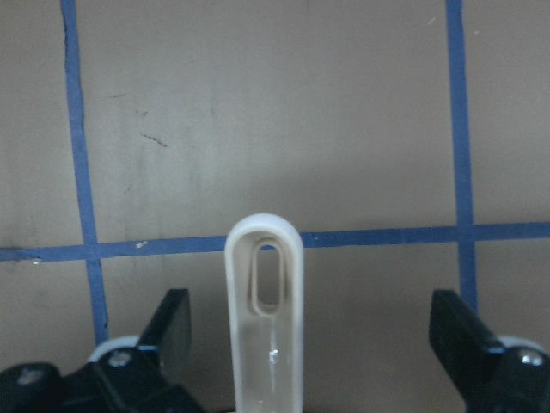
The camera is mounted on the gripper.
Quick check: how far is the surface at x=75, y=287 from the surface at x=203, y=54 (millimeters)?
I'd say 171 mm.

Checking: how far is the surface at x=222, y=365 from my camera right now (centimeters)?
24.8 cm or so.

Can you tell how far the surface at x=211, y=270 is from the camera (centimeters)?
Close to 24.8 cm.

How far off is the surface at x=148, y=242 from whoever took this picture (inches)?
Around 9.9 in.

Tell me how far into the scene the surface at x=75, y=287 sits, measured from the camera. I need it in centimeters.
That's 25.9 cm.

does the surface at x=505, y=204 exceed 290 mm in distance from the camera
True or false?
False

